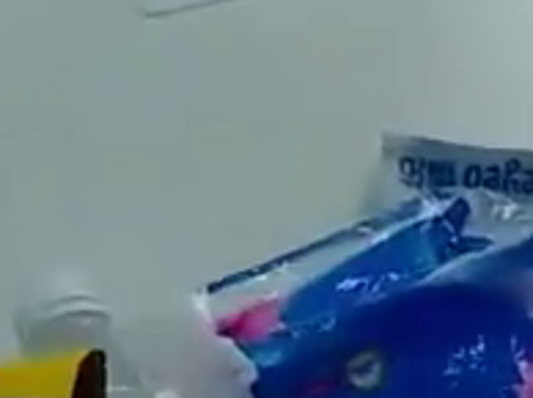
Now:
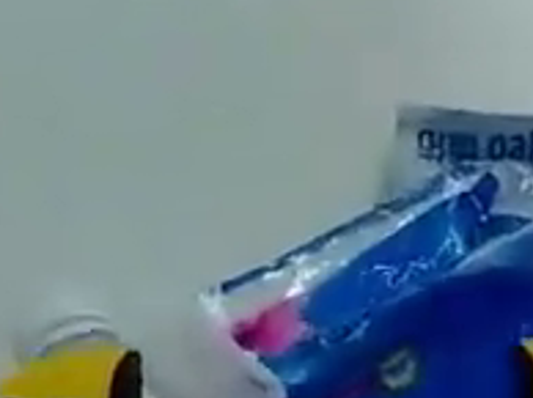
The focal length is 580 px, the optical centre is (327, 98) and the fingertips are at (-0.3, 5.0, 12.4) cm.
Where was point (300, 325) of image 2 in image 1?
[277, 323]
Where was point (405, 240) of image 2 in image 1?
[379, 255]
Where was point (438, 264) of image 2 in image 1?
[408, 277]
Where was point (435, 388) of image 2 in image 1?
[399, 389]
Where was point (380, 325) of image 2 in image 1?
[350, 325]
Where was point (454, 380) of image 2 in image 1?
[418, 382]
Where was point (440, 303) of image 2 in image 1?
[408, 311]
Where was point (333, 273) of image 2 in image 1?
[311, 280]
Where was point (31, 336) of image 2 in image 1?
[33, 307]
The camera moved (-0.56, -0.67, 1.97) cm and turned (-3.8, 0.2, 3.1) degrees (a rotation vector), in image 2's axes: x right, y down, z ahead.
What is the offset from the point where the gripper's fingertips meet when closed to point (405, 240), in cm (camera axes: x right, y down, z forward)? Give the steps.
Match in image 1: (379, 255)
Lens distortion: small
Corrected for the turn = (379, 255) rotated by (3.8, -0.2, -3.1) degrees = (383, 211)
Disparity in y = 211 - 240 = -29 px
Pixels from centre = 211 - 98 = 113 px
Depth = (focal length * move down - pixels from centre * move ahead) / disparity = (580 * (-0.67) - 113 * 1.97) / (-29) = (-388.6 - 222.61) / (-29) = -611.21 / (-29) = 21.1 cm
Right of the camera = (x - centre x) * depth / focal length = (405 - 327) * 21.1 / 580 = 2.8 cm
Down from the camera = (y - centre y) * depth / focal length = (240 - 98) * 21.1 / 580 = 5.2 cm
From the fingertips = (right, down, depth) - fingertips = (2.8, 5.2, 21.1) - (-0.3, 5.0, 12.4) = (3.1, 0.2, 8.7) cm
Between the fingers? no
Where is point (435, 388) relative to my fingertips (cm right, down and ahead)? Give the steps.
Match in image 1: (399, 389)
Lens distortion: large, but it has little effect on this depth
Corrected for the turn = (399, 389) rotated by (3.8, -0.2, -3.1) degrees = (409, 338)
Disparity in y = 338 - 388 = -50 px
Pixels from centre = 338 - 98 = 240 px
Depth = (focal length * move down - pixels from centre * move ahead) / disparity = (580 * (-0.67) - 240 * 1.97) / (-50) = (-388.6 - 472.8) / (-50) = -861.4 / (-50) = 17.2 cm
Right of the camera: about 3.6 cm
Down from the camera: about 9.6 cm
From the fingertips = (right, down, depth) - fingertips = (3.6, 9.6, 17.2) - (-0.3, 5.0, 12.4) = (3.9, 4.6, 4.8) cm
Between the fingers? no
